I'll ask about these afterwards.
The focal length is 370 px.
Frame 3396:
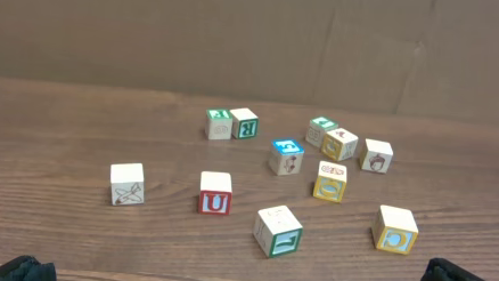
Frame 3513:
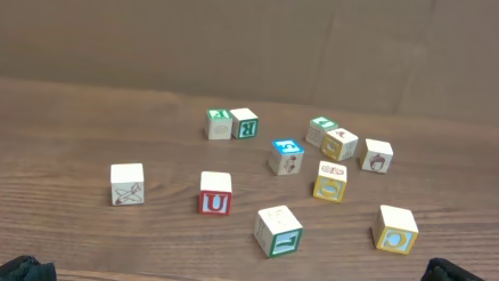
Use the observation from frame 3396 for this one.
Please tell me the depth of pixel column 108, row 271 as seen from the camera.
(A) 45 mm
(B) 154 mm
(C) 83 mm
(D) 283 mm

(D)

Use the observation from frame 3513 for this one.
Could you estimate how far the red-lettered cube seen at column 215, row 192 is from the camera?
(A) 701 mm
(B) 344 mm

(B)

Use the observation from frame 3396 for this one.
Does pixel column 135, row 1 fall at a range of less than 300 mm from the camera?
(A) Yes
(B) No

(B)

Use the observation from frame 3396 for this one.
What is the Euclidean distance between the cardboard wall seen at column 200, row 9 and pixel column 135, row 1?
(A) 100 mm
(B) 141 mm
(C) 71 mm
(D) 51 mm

(A)

